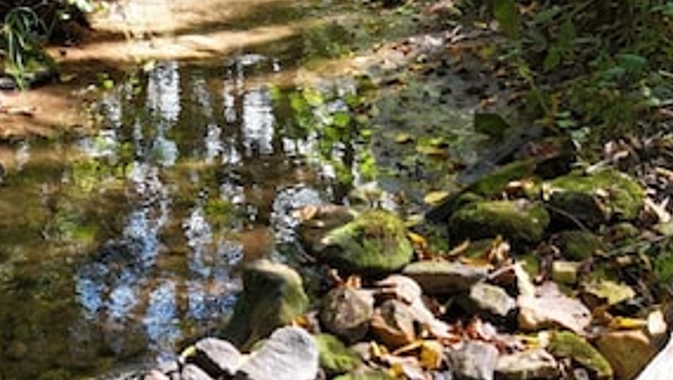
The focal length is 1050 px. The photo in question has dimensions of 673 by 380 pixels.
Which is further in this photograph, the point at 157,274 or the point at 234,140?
the point at 234,140

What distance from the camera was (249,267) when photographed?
13.4 ft

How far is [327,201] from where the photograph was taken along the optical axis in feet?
16.6

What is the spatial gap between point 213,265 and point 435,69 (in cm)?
265

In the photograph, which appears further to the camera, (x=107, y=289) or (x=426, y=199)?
(x=426, y=199)

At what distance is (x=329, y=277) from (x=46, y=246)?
4.21 feet

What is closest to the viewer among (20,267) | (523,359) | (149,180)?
(523,359)

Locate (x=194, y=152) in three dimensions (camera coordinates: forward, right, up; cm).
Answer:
(554, -75, 20)

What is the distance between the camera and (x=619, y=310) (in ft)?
13.5

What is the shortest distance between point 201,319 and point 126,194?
1195 mm

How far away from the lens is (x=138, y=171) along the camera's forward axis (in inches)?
209

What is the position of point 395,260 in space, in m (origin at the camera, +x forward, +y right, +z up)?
(4.21, 0.22, -0.28)

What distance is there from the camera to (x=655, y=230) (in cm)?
438

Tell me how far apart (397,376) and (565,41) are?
2.95 meters

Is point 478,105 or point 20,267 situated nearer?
point 20,267

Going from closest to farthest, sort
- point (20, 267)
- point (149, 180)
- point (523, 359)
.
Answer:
point (523, 359) < point (20, 267) < point (149, 180)

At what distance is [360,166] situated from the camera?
5.45 m

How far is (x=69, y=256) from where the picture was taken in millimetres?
4479

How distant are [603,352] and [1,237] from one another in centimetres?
254

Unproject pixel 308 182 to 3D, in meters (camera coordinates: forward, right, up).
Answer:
(5.27, -0.15, 0.04)

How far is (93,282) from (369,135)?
2.04m

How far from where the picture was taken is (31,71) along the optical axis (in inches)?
246

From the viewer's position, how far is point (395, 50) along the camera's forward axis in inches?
275
